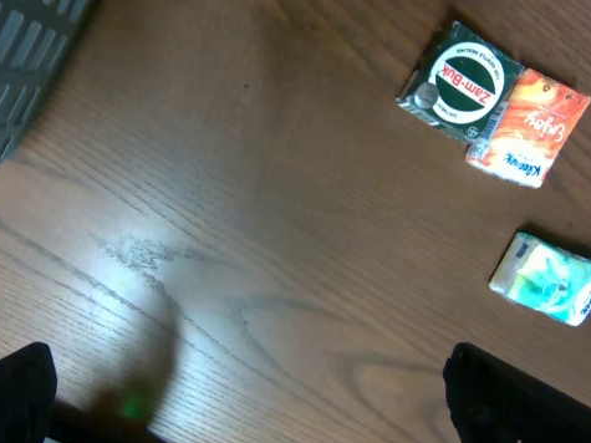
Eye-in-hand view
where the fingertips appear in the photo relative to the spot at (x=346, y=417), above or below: Above.
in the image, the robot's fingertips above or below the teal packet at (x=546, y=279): Below.
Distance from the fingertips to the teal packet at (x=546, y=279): 32.6 centimetres.
